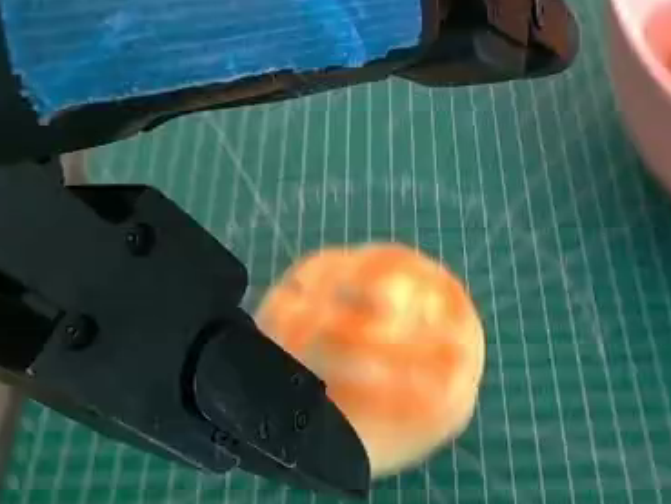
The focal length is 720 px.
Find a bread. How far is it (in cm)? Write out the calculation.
Location: (379, 319)
Endpoints: (320, 252), (457, 433)
Span in pixels = sqrt((457 - 320)**2 + (433 - 252)**2) = 227 px
Physical span ~ 7.2 cm
Depth = focal length * physical span / span in pixels = 720 * 7.2 / 227 = 22.8 cm
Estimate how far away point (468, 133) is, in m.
0.322
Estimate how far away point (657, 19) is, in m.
0.300
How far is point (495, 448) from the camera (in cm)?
24.4
